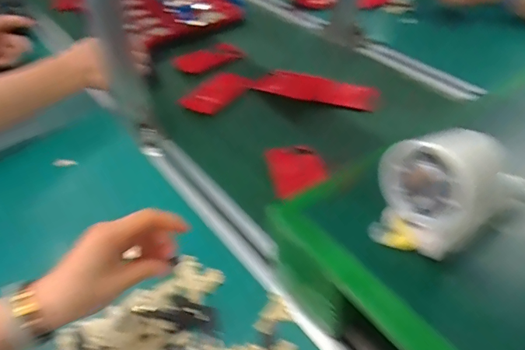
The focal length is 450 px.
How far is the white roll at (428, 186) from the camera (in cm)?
33.7
